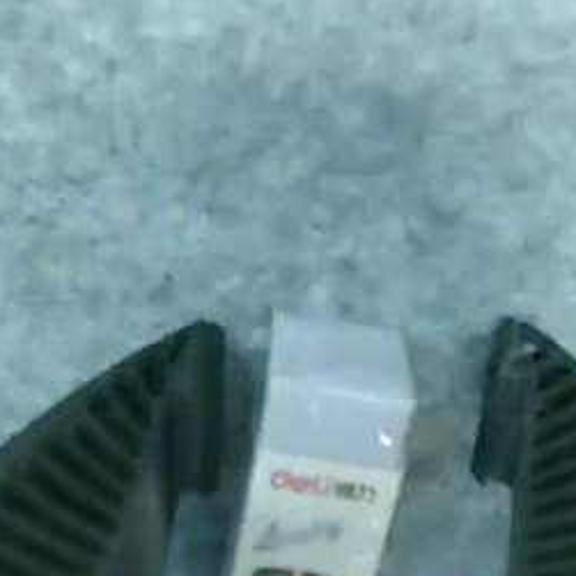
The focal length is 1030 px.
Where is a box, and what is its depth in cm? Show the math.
Pixel: (317, 531)
Endpoints: (243, 510), (387, 537)
Size in the image = √((387 - 243)² + (537 - 510)²) = 147 px
Real size ≈ 1.5 cm
Distance from the camera = focal length × real size / size in the image = 1030 × 1.5 / 147 = 10.5 cm
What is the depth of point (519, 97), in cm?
11.1
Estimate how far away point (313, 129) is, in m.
0.113
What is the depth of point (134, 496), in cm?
9.6
